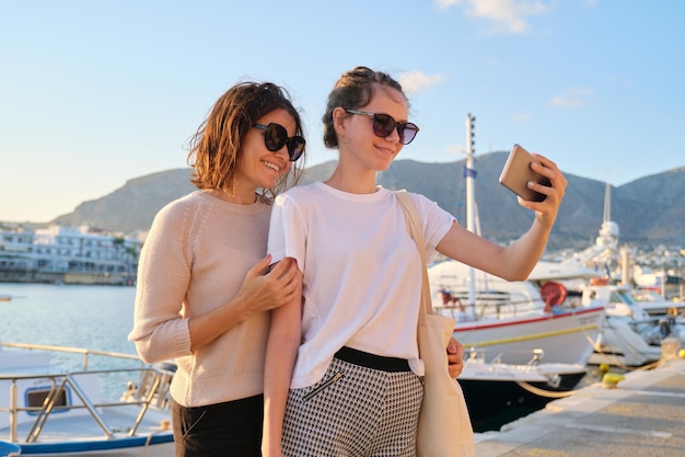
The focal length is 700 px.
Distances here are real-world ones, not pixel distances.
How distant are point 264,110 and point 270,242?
434mm

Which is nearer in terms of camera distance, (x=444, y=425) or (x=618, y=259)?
(x=444, y=425)

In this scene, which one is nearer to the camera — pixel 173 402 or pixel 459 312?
pixel 173 402

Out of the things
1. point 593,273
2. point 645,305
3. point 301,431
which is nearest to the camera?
point 301,431

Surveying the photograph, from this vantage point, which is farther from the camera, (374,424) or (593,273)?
(593,273)

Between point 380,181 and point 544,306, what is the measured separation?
19134 mm

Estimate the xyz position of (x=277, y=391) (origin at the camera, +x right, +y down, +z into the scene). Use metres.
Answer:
(-0.18, 0.44, 1.91)

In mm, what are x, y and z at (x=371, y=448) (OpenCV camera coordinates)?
(83, 626, 2006)

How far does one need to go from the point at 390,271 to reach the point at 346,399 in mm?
374

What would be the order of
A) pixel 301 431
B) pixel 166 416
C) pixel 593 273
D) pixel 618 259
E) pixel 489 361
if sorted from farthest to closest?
pixel 618 259 > pixel 593 273 > pixel 489 361 > pixel 166 416 > pixel 301 431

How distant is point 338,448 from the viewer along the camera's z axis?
6.27ft

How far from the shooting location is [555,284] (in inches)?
830

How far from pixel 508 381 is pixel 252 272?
12801 mm

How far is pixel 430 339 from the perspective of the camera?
209 cm

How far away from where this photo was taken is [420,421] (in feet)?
6.89

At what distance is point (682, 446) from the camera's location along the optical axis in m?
6.07

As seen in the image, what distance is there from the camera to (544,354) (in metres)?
18.8

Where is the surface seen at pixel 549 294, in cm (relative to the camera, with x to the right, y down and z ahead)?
(612, 194, 2078)

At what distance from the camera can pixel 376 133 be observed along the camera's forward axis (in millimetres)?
2094

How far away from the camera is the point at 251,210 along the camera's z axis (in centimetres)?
220

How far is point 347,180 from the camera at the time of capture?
2.13 meters

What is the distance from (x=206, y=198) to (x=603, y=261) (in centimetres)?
4362

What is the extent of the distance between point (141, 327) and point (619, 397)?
8063 mm
